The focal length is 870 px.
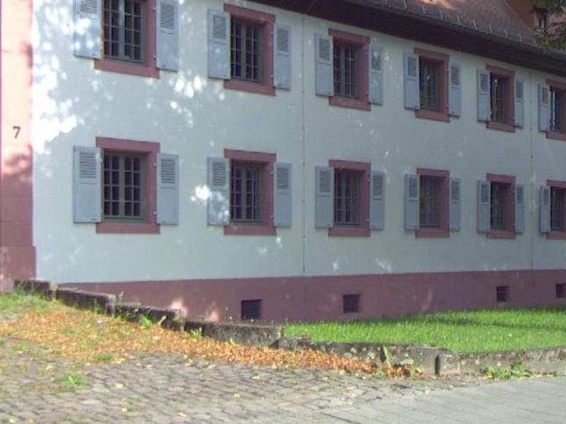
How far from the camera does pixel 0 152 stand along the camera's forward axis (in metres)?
15.1

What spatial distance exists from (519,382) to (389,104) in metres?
13.4

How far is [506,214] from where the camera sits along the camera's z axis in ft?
82.5

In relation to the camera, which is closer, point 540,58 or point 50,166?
point 50,166

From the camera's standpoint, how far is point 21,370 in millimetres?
8347

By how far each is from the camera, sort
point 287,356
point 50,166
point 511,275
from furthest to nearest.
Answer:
point 511,275 → point 50,166 → point 287,356

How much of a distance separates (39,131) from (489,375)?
9477mm

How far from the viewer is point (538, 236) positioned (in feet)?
84.6

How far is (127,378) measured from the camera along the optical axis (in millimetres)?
8306

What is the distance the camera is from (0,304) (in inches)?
529

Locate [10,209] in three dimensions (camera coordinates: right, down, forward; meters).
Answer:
(-4.73, -0.04, 15.11)

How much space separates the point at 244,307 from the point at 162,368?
948 cm

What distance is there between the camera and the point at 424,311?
18.3 meters

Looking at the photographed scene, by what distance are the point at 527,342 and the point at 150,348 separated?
535 centimetres

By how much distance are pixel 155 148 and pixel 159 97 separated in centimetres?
100

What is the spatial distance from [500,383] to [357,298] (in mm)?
11976

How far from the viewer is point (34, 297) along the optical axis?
13555 millimetres

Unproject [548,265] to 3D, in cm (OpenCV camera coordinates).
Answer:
(803, 156, 2612)

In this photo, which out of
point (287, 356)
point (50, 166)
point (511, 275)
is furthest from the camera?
point (511, 275)

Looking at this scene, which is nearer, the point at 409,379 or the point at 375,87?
the point at 409,379

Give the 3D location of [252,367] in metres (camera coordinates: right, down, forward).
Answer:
(-0.31, 1.58, 9.09)

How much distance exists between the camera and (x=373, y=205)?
21.0m

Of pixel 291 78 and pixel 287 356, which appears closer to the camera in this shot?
pixel 287 356
